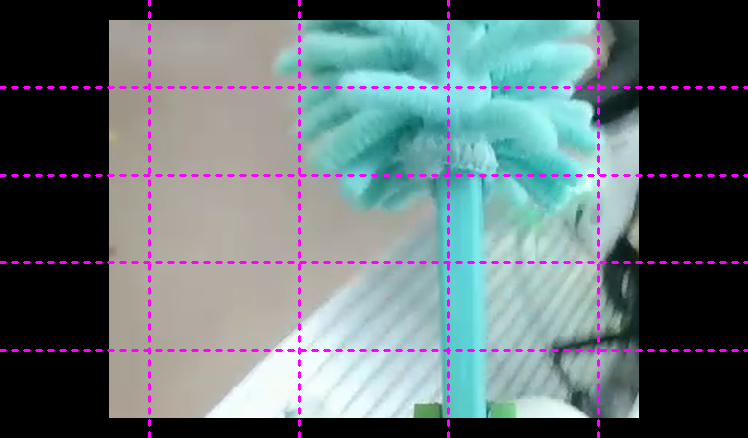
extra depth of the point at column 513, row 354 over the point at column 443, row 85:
783 millimetres
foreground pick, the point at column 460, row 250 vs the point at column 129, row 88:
the point at column 460, row 250
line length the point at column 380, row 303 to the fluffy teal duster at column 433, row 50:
697 millimetres
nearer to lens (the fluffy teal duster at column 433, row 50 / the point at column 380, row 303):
the fluffy teal duster at column 433, row 50
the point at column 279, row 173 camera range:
592 millimetres
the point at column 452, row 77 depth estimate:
113 millimetres
